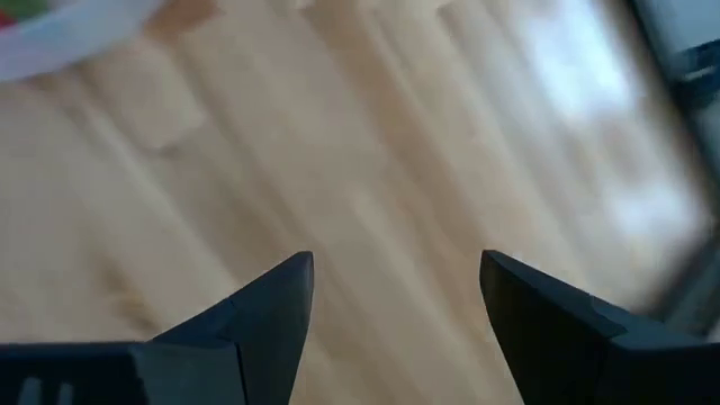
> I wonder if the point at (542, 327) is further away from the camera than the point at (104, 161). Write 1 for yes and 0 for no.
0
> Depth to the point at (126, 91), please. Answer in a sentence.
It's 8.1 inches away.
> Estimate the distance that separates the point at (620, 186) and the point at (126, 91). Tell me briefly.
~16.0 inches
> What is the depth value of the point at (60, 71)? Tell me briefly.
Estimated at 7.7 inches.
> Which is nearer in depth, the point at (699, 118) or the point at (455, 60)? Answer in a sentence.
The point at (455, 60) is nearer the lens.
